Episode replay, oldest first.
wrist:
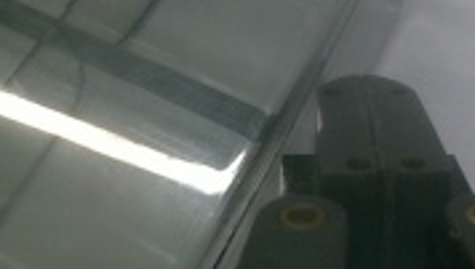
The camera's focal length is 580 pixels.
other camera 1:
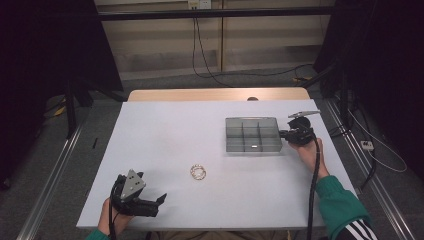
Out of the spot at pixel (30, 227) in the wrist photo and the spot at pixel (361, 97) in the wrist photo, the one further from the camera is the spot at pixel (30, 227) in the wrist photo.
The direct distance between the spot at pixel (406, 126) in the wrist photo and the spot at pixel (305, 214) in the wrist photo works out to 2.4 centimeters.
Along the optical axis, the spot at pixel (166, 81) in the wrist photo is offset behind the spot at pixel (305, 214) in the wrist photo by 7.1 centimeters.
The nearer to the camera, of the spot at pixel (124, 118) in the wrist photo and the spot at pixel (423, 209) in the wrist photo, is the spot at pixel (423, 209) in the wrist photo.
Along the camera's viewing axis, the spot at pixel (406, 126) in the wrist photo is 8.6 centimeters out.
